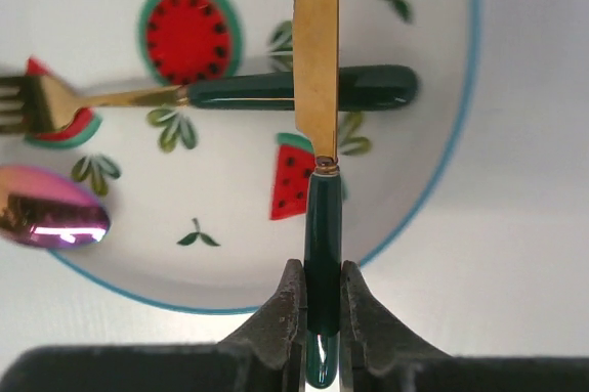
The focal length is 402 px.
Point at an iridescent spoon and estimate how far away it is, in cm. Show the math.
Position in the image: (49, 219)
Opposite edges: (55, 174), (55, 249)
Apparent size = 249 - 174 = 75 px
Real size ~ 3.2 cm
Depth = focal length * real size / apparent size = 402 * 3.2 / 75 = 17.2 cm
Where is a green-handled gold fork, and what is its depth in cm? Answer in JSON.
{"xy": [379, 86], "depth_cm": 13.9}
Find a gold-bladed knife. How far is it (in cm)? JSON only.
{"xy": [317, 70], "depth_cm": 10.8}
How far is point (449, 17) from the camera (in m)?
0.138
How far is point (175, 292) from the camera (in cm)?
18.8
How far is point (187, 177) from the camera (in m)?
0.167
